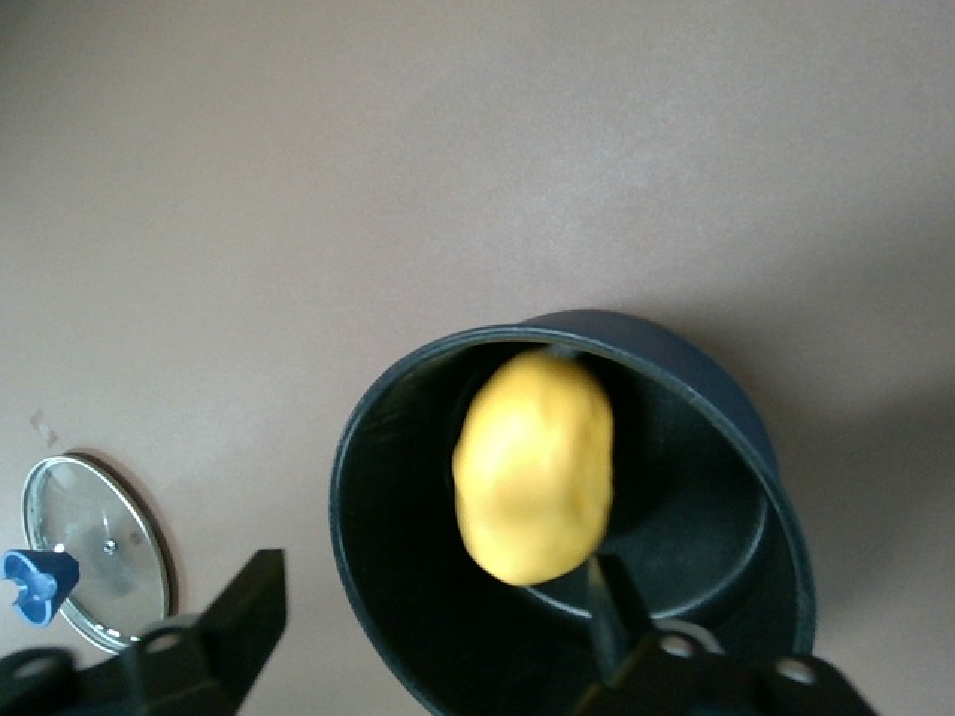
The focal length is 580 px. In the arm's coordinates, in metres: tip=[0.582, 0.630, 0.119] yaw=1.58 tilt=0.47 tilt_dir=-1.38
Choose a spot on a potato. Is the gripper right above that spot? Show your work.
Potato: at (534, 466)
Going straight down, the gripper lands at: (501, 511)
Error right in the image ~ 0.010 m
Error up in the image ~ 0.016 m
Image right, in the arm's axes = (cos(yaw), sin(yaw)) = (cos(1.58), sin(1.58)) = (-0.009, 1.000)
Image up, in the arm's axes = (-sin(yaw), cos(yaw)) = (-1.000, -0.009)
Move = error right * image right + error up * image up = 0.010 * (-0.009, 1.000) + 0.016 * (-1.000, -0.009) = (-0.016, 0.010) m
Goal = tip + move = (0.582, 0.630) + (-0.016, 0.010) = (0.566, 0.640) m
Length of the move = sqrt((-0.016)**2 + 0.010**2) = 0.019 m
Lined up (within 0.02 m)? 0.019 < 0.02, so yes
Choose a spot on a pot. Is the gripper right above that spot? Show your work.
Pot: at (375, 492)
Going straight down, the gripper lands at: (501, 511)
Error right in the image ~ -0.064 m
Error up in the image ~ -0.011 m, ignoring height (the point only appears above the landing spot because of the viewpoint)
Image right, in the arm's axes = (cos(yaw), sin(yaw)) = (cos(1.58), sin(1.58)) = (-0.009, 1.000)
Image up, in the arm's axes = (-sin(yaw), cos(yaw)) = (-1.000, -0.009)
Move = error right * image right + error up * image up = -0.064 * (-0.009, 1.000) + (-0.011) * (-1.000, -0.009) = (0.012, -0.064) m
Goal = tip + move = (0.582, 0.630) + (0.012, -0.064) = (0.594, 0.566) m
Length of the move = sqrt(0.012**2 + (-0.064)**2) = 0.065 m
Lined up (within 0.02 m)? 0.065 >= 0.02, so no
